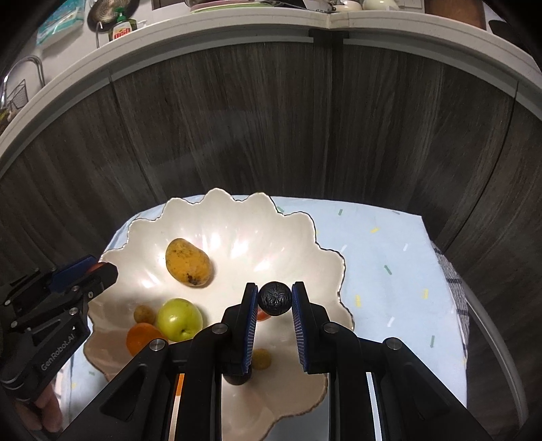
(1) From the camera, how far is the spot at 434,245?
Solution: approximately 260 millimetres
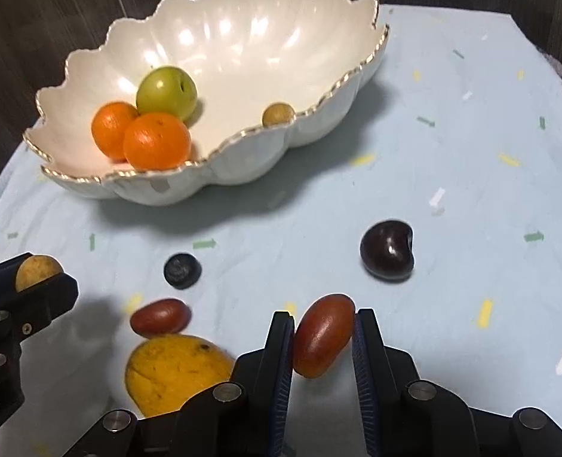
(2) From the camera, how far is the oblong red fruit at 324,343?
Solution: approximately 107 millimetres
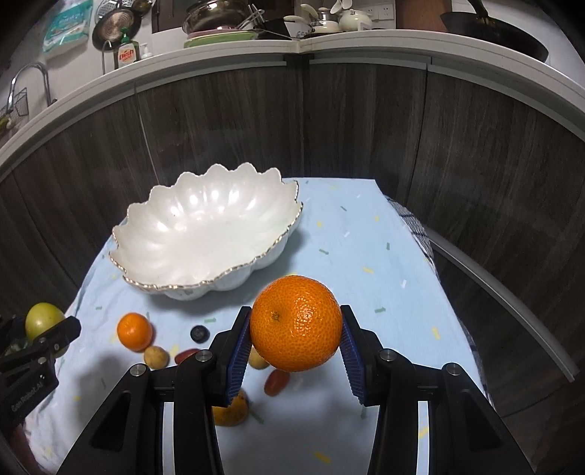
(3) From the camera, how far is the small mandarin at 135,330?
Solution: approximately 192 millimetres
